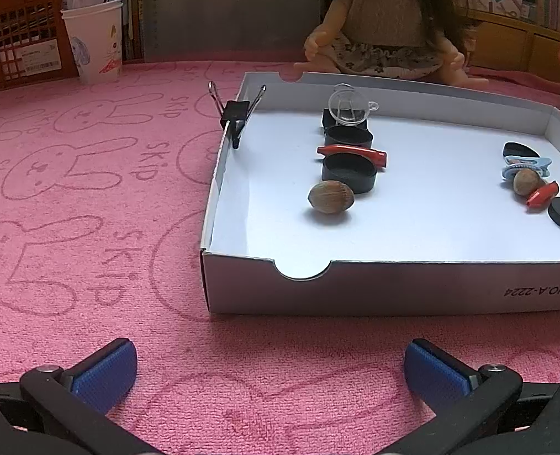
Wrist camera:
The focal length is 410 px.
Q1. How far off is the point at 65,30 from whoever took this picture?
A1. 443 mm.

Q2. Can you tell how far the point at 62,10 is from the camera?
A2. 385 mm.

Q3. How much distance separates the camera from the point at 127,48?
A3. 470 mm.

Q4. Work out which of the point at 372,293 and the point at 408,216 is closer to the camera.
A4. The point at 372,293.

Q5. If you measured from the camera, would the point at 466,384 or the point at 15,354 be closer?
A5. The point at 466,384.

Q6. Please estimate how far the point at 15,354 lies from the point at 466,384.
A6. 175 mm.

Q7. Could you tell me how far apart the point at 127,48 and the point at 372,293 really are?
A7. 465 mm.

